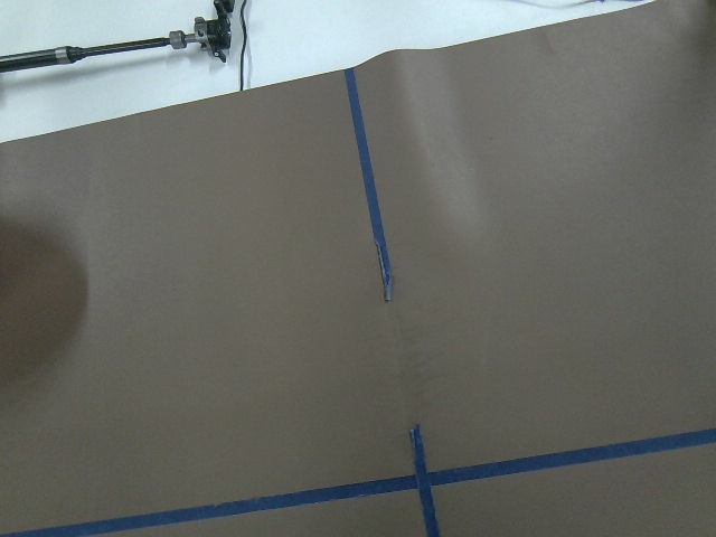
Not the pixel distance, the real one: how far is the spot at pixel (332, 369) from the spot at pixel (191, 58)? 48.8 cm.
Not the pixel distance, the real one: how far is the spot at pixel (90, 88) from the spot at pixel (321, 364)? 53.1 cm.
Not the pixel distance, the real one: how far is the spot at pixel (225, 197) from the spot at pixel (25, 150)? 24.5 cm.
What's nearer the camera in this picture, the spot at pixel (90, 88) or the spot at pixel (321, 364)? The spot at pixel (321, 364).
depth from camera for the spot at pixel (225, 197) 50.8 cm.
